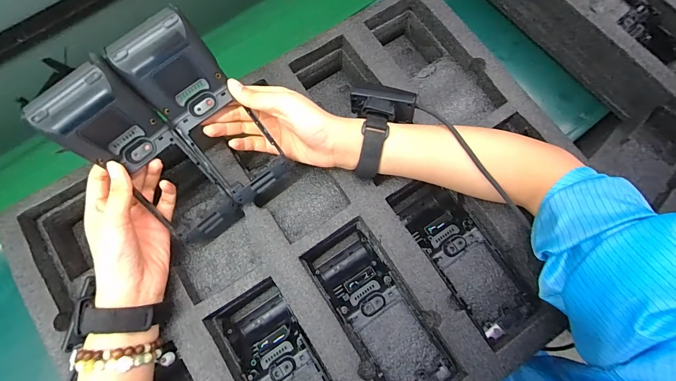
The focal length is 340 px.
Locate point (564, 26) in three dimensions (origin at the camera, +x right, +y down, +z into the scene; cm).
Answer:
(31.9, -23.1, 47.4)

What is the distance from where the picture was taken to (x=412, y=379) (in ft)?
1.154

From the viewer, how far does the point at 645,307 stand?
232 mm

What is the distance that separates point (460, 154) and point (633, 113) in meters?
0.331

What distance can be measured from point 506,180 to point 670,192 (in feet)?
1.053

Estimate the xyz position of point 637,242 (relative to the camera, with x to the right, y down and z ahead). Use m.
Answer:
(0.233, 0.040, 0.261)

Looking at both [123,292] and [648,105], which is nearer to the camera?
[123,292]

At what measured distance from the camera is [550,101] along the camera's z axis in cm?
51.2

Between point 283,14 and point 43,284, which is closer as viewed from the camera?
point 43,284

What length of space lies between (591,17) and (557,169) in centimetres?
26.3

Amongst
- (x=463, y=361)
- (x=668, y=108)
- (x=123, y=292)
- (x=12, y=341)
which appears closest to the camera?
(x=123, y=292)

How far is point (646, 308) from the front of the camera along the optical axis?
232 millimetres

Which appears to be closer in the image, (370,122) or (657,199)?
(370,122)

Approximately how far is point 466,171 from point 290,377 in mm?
281

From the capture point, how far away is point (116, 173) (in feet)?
1.028

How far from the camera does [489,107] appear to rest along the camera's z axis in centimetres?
42.9

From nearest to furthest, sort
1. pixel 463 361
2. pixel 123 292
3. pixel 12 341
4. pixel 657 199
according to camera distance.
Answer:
pixel 123 292, pixel 463 361, pixel 12 341, pixel 657 199

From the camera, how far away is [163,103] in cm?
31.5

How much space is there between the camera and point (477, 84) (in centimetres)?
43.9

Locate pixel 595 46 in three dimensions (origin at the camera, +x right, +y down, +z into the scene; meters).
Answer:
(0.350, -0.195, 0.455)

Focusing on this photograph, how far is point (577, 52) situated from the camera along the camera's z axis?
47.8 cm

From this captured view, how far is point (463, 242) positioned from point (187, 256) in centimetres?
31.4

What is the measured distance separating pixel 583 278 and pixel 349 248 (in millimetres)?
242
